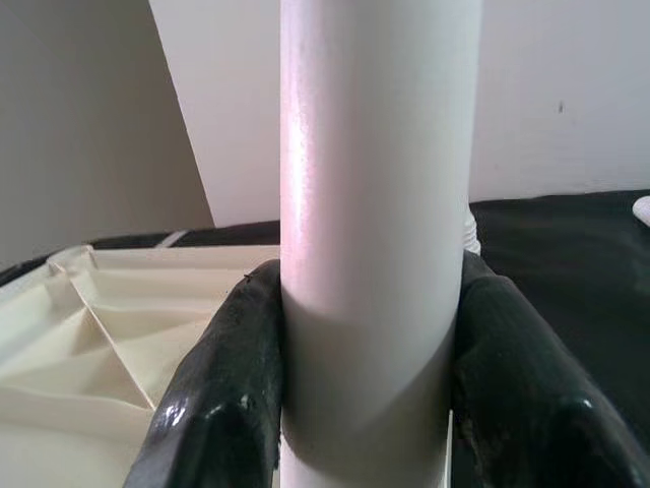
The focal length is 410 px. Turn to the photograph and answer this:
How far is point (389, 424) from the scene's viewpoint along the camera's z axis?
7.0 cm

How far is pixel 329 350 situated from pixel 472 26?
0.057m

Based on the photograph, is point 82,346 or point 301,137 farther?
point 82,346

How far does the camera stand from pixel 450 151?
66 millimetres

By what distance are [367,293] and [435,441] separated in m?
0.032

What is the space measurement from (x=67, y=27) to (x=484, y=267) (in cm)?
100.1

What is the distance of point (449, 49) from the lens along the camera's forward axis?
63 mm

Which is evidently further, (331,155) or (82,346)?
(82,346)

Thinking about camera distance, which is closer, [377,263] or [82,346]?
[377,263]

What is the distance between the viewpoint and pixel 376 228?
65 mm

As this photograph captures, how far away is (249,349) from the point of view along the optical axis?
0.063 metres

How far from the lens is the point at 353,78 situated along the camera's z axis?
0.203 feet

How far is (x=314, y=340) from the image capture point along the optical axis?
0.070m

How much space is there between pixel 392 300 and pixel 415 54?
0.037 meters

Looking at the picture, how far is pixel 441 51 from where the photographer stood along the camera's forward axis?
0.062 m

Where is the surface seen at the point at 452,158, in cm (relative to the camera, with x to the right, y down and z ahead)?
(2.1, -1.3, 6.7)

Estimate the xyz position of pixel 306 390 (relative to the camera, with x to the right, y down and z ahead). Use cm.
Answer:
(-0.3, 2.7, 7.3)

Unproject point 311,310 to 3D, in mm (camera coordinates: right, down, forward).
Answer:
(-2, 12, 70)

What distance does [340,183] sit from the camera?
0.214ft
